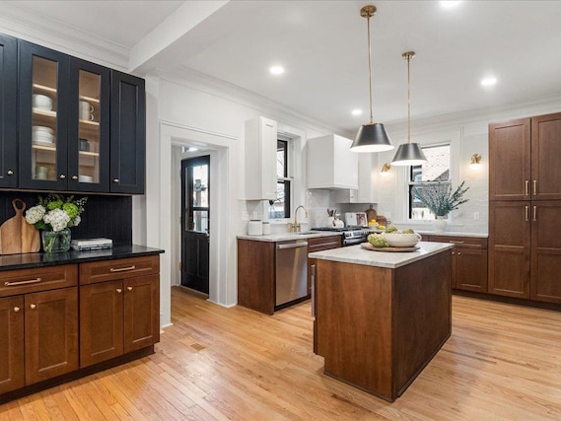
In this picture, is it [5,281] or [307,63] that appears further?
[307,63]

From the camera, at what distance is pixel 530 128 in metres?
4.18

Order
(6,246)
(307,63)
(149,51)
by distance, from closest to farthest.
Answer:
(6,246), (149,51), (307,63)

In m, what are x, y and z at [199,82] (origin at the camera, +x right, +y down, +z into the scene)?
(-0.97, -1.53, 3.85)

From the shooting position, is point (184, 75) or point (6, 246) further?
point (184, 75)

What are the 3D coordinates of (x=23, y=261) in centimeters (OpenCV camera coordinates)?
(-175, 35, 219)

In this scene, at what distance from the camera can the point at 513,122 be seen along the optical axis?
14.2 feet

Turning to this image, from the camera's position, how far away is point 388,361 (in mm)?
2147

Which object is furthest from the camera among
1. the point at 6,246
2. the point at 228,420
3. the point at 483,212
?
the point at 483,212

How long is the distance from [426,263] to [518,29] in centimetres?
223

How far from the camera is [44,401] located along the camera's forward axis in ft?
7.06

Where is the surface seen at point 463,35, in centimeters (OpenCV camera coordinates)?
(168, -160, 294)

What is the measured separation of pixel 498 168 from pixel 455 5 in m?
2.75

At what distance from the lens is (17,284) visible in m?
2.11

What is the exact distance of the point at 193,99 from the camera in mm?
3828

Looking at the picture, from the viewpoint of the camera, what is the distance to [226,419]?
6.53 feet

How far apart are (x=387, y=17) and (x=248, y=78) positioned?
5.93 feet

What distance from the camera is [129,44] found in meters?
3.13

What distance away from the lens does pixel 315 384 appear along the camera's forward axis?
2395 millimetres

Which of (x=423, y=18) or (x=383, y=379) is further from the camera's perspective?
(x=423, y=18)

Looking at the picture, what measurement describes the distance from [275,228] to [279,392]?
2822 mm

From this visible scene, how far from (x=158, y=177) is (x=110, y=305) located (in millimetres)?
1409

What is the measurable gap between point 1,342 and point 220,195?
264cm
